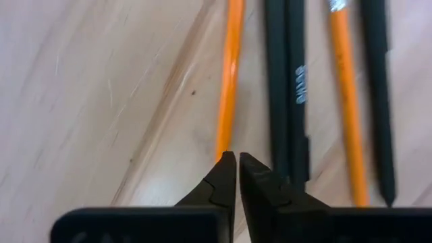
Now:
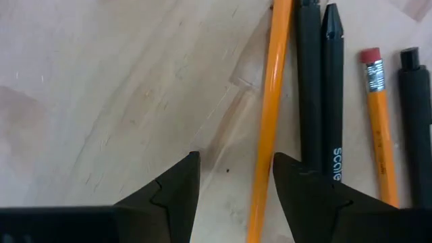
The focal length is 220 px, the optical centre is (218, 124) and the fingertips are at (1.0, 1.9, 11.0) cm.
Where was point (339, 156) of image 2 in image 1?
[302, 75]
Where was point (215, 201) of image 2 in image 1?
[181, 128]
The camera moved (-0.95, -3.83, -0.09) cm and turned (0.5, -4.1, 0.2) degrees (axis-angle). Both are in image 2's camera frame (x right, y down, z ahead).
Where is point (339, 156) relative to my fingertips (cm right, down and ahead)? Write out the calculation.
Same point in image 1: (302, 75)
Lens distortion: small
With the camera's turn undone = (302, 75) rotated by (-0.5, 4.1, -0.2) degrees = (320, 75)
Shift in y = 75 - 156 = -81 px
Pixels from centre = 75 - 124 = -49 px
Depth = (focal length · move down - pixels from centre · move ahead) / shift = (220 · (-3.83) - (-49) · (-0.09)) / (-81) = (-842.6 - 4.41) / (-81) = -847.01 / (-81) = 10.5 cm
Right of the camera = (x - centre x) · depth / focal length = (339 - 218) · 10.5 / 220 = 5.8 cm
Down from the camera = (y - centre y) · depth / focal length = (156 - 124) · 10.5 / 220 = 1.5 cm
Offset = (right, down, depth) - fingertips = (5.8, 1.5, 10.5) - (1.0, 1.9, 11.0) = (4.8, -0.4, -0.5) cm
Is that point where the fingertips would close? maybe
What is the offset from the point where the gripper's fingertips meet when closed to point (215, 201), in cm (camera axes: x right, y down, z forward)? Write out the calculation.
Same point in image 1: (181, 128)
Lens distortion: small
With the camera's turn undone = (181, 128) rotated by (-0.5, 4.1, -0.2) degrees = (197, 130)
Shift in y = 130 - 201 = -71 px
Pixels from centre = 130 - 124 = 6 px
Depth = (focal length · move down - pixels from centre · move ahead) / shift = (220 · (-3.83) - 6 · (-0.09)) / (-71) = (-842.6 - (-0.54)) / (-71) = -842.06 / (-71) = 11.9 cm
Right of the camera = (x - centre x) · depth / focal length = (215 - 218) · 11.9 / 220 = -0.2 cm
Down from the camera = (y - centre y) · depth / focal length = (201 - 124) · 11.9 / 220 = 4.2 cm
Offset = (right, down, depth) - fingertips = (-0.2, 4.2, 11.9) - (1.0, 1.9, 11.0) = (-1.2, 2.3, 0.9) cm
Is that point where the fingertips would close? no
